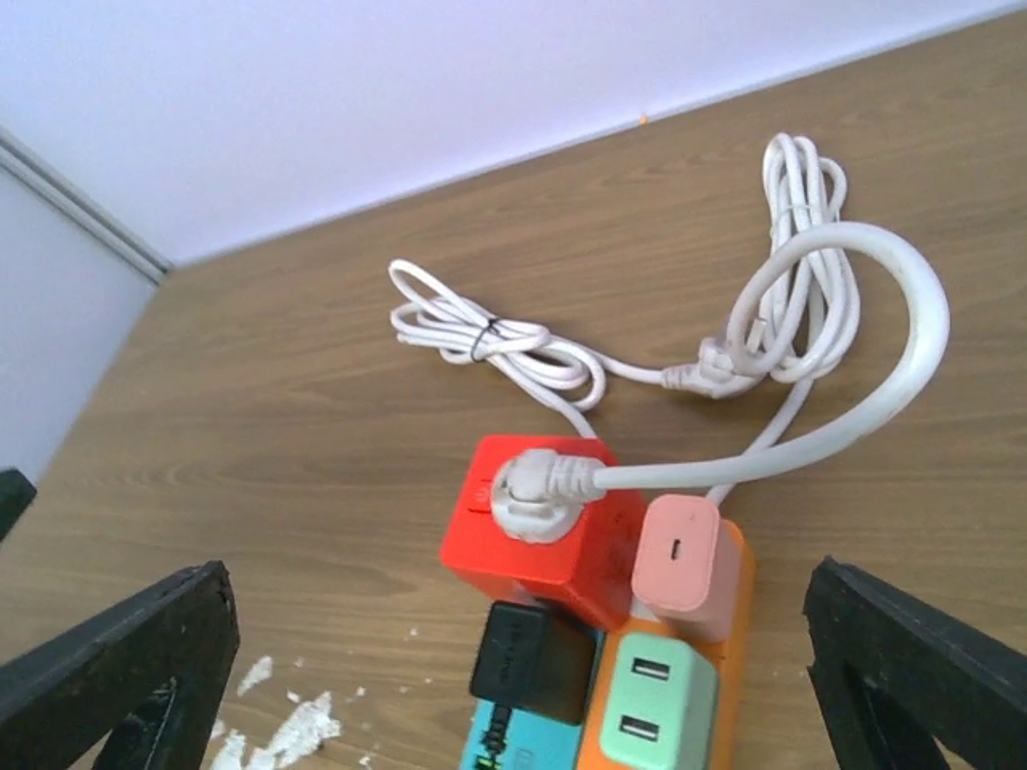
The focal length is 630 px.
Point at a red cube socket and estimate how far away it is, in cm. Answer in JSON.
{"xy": [580, 570], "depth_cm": 22.1}
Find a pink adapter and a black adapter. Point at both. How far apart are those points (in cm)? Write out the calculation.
Pink adapter: pixel (690, 557), depth ~ 21.9 cm
Black adapter: pixel (533, 666), depth ~ 21.8 cm
Difference across the image ~ 6.7 cm
Depth difference = 21.9 - 21.8 = 0.1 cm
Distance = sqrt(difference across the image**2 + depth difference**2) = sqrt(6.7**2 + 0.1**2) = 6.7 cm
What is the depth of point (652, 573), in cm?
22.1
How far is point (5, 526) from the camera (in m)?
0.257
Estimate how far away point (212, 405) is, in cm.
56.5
